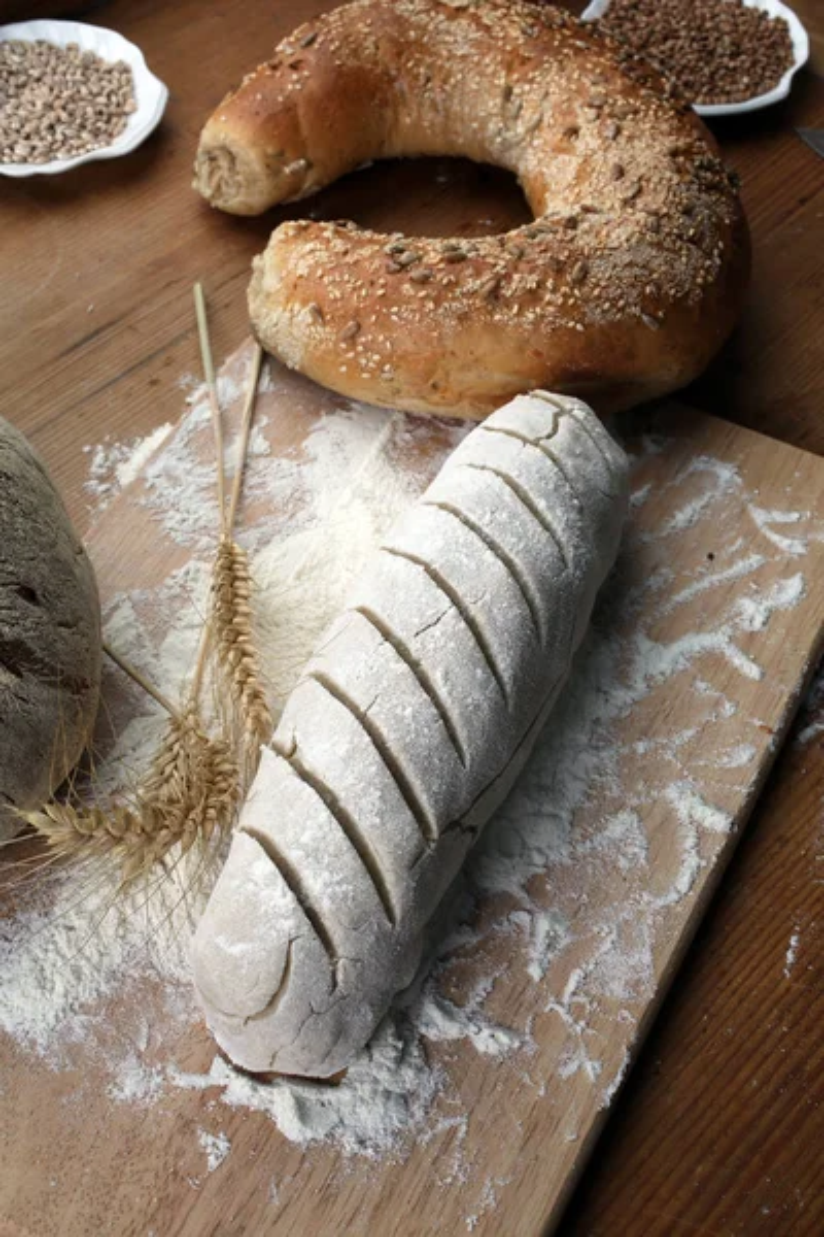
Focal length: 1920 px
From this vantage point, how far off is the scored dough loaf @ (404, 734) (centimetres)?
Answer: I'd estimate 63.7 cm.
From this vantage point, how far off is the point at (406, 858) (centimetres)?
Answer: I'd estimate 62.2 cm.
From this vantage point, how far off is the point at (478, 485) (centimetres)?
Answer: I'd estimate 70.1 cm.
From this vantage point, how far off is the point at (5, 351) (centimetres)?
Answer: I'd estimate 85.2 cm.
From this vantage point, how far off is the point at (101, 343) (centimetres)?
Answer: I'd estimate 85.6 cm.
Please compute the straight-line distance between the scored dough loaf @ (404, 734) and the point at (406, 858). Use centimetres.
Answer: Best guess: 4.2 cm.
